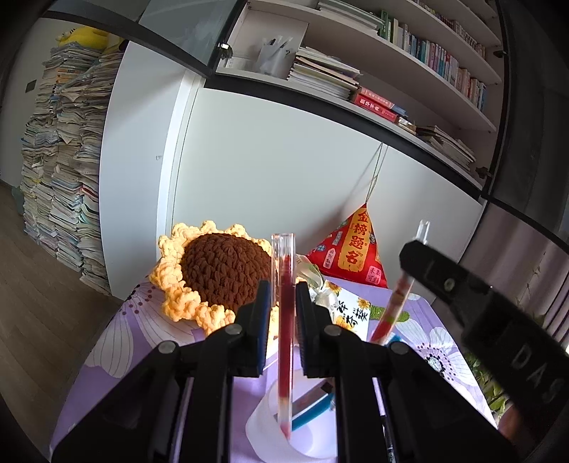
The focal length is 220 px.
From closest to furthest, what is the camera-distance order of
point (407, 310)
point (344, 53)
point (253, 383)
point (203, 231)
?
point (253, 383) → point (203, 231) → point (407, 310) → point (344, 53)

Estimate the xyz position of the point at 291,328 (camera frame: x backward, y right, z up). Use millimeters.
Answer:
(-108, 3, -51)

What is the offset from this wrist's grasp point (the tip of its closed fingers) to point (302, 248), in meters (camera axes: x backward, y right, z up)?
(-0.500, 0.047, -0.011)

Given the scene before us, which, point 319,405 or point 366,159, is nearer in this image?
point 319,405

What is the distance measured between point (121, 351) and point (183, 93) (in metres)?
0.52

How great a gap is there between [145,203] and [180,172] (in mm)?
126

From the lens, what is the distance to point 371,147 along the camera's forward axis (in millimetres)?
514

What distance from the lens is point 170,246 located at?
0.25 m

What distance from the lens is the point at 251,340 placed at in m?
0.07

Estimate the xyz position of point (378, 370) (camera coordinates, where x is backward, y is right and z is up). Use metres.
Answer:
(-0.060, 0.033, -0.049)

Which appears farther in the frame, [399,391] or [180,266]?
[180,266]

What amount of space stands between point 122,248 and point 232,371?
688mm

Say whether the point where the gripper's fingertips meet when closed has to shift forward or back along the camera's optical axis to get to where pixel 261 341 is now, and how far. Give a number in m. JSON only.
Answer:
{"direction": "back", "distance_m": 0.056}

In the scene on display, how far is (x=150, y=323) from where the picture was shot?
0.676 feet

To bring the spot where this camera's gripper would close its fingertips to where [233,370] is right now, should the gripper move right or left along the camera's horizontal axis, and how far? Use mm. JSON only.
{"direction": "left", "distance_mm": 18}

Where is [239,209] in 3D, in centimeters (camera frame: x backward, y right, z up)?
(-57.4, -12.5, 6.1)

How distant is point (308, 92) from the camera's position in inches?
18.40

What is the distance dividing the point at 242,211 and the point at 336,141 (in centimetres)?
30.9

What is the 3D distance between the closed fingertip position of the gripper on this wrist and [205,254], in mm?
148

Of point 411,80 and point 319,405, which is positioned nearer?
point 319,405

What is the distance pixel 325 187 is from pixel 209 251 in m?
0.39

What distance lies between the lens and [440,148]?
630 mm

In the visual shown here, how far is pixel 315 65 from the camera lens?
466 millimetres

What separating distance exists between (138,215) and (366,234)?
59.9 cm

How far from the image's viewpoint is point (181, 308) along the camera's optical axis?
0.626ft

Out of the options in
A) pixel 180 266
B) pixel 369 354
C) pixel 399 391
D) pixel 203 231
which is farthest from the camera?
pixel 203 231

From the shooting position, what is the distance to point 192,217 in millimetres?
578
